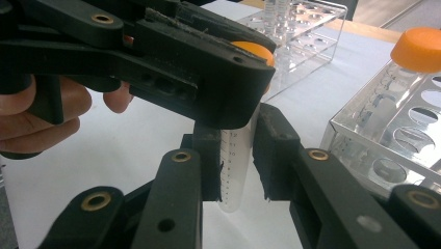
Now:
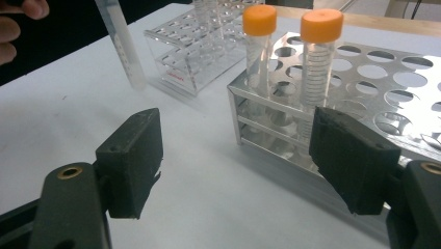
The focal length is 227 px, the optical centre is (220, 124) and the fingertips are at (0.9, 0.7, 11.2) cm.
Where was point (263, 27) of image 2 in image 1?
[434, 61]
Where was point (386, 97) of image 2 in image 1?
out of view
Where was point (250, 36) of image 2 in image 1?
[401, 70]
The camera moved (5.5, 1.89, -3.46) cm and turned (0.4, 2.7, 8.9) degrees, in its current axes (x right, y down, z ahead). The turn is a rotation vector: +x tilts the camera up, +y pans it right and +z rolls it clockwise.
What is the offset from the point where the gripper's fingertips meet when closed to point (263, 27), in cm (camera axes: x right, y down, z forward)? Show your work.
Match in image 1: (434, 61)
Lens distortion: small
Without the rotation = (434, 61) rotated by (-0.4, -2.7, -8.9) degrees = (403, 35)
Parallax in x = 403 − 263 = 140 px
Pixels from centre = 403 − 220 = 183 px
Depth = (focal length × move right − pixels from centre × move ahead) / parallax = (227 × 5.5 − 183 × (-3.46)) / 140 = (1248.5 − (-633.18)) / 140 = 1881.68 / 140 = 13.4 cm
Right of the camera = (x − centre x) × depth / focal length = (263 − 220) × 13.4 / 227 = 2.5 cm
Down from the camera = (y − centre y) × depth / focal length = (27 − 124) × 13.4 / 227 = -5.7 cm
From the fingertips = (right, down, depth) − fingertips = (2.5, -5.7, 13.4) − (0.9, 0.7, 11.2) = (1.6, -6.4, 2.2) cm
Between the fingers? no
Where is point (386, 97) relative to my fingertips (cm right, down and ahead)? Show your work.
Match in image 1: out of view, so can't triangulate
Estimated depth ≈ 14.3 cm
Right of the camera = (x − centre x) × depth / focal length = (386 − 220) × 14.3 / 227 = 10.5 cm
Down from the camera = (y − centre y) × depth / focal length = (97 − 124) × 14.3 / 227 = -1.7 cm
From the fingertips = (right, down, depth) − fingertips = (10.5, -1.7, 14.3) − (0.9, 0.7, 11.2) = (9.6, -2.4, 3.1) cm
Between the fingers? no
